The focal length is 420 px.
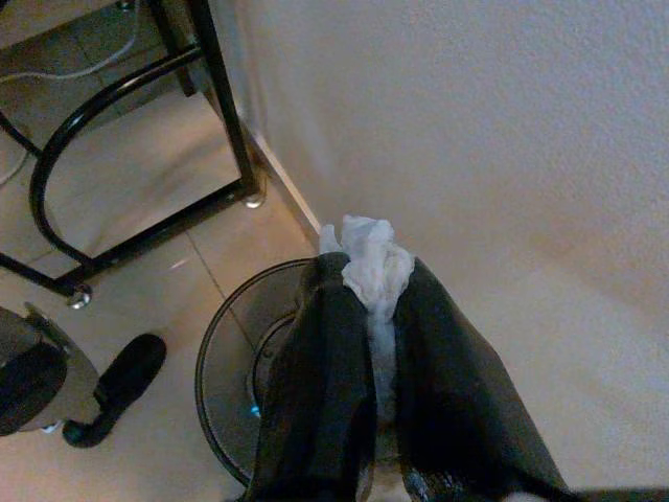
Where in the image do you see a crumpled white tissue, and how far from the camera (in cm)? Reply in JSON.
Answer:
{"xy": [370, 261], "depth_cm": 7.6}

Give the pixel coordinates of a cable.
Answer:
(69, 76)

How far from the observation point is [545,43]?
0.562ft

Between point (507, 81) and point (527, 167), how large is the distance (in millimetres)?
44

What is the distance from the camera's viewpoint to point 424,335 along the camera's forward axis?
64 mm

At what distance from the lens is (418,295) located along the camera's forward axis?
0.233 feet

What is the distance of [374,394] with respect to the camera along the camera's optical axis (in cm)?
6.3

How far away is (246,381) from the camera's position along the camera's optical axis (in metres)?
0.572

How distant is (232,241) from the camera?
2.556 ft

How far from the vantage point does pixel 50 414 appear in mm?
414

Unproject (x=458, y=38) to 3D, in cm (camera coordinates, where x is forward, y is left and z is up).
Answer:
(21.5, -6.4, 10.7)

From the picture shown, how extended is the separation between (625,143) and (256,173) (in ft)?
2.213

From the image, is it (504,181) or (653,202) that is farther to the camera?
(504,181)

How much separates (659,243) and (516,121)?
0.081 metres

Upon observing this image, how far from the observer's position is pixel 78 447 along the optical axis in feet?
2.054

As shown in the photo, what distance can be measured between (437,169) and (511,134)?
80 millimetres

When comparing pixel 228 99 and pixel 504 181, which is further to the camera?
pixel 228 99

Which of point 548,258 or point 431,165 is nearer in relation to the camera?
point 548,258

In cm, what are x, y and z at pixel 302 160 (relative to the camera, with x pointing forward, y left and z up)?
(59.1, 4.4, 12.0)
